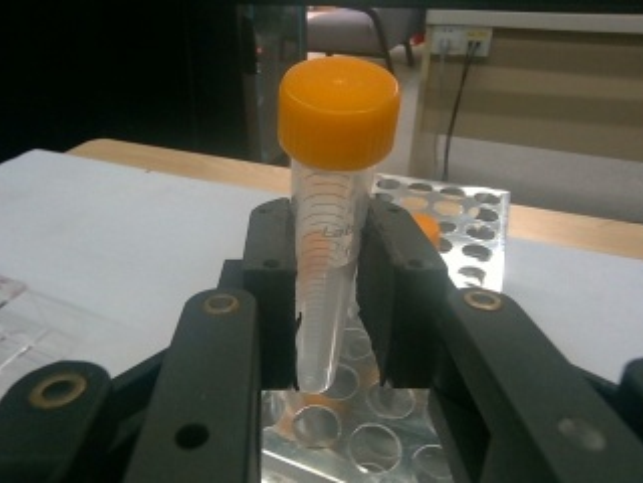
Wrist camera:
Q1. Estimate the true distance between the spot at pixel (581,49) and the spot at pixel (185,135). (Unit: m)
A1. 1.247 metres

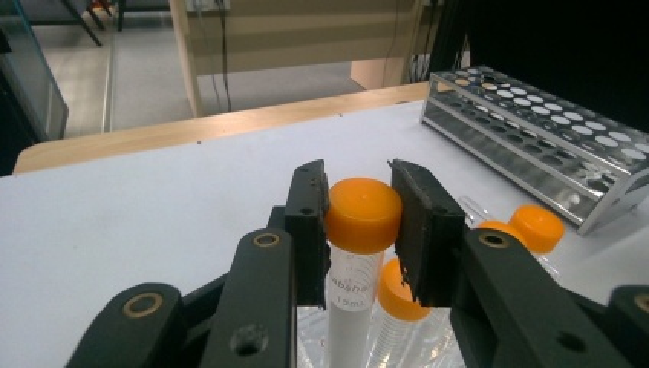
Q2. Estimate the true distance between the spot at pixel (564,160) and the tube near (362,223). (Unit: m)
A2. 0.320 metres

